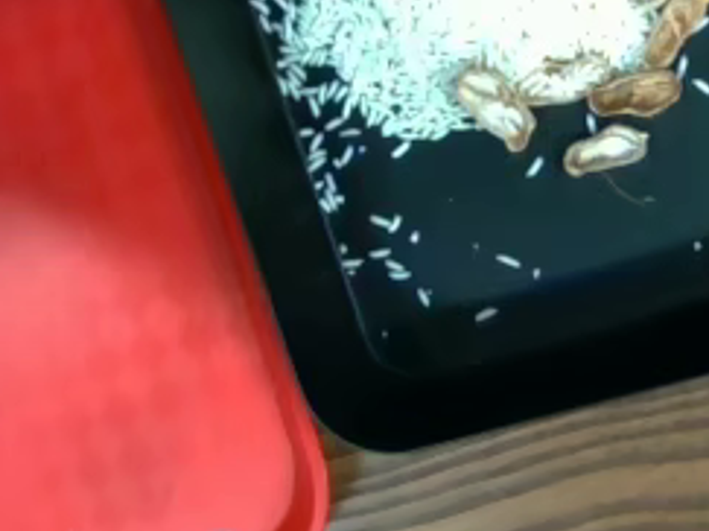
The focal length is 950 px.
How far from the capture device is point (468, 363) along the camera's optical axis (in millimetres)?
294

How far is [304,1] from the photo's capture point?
28.3 centimetres

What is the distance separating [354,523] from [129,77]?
0.161 metres

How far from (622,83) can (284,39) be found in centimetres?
10.2

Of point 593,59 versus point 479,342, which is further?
point 479,342

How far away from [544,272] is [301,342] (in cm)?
7.5

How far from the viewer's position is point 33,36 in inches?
12.14

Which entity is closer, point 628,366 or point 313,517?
point 628,366

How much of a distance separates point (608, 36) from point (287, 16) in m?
0.095

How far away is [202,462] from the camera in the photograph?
0.325m

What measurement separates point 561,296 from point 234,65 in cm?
11.8

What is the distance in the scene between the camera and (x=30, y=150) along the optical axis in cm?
31.7

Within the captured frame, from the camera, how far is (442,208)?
285mm

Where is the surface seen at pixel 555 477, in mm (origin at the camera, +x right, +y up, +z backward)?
(64, -67, -296)

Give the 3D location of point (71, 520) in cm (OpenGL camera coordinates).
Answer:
(-9.8, -8.9, -34.4)

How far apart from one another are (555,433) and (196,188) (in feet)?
0.448

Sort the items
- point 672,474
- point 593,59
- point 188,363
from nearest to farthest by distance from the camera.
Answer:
point 593,59, point 672,474, point 188,363

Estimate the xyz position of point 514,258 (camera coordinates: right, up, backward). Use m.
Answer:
(0.049, 0.002, -0.283)

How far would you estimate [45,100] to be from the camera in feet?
1.023

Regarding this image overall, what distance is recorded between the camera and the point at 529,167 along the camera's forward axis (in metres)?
0.276

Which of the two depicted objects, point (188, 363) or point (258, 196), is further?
point (188, 363)

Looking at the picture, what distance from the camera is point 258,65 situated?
0.286 m

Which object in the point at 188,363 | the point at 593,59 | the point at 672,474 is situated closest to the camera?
the point at 593,59
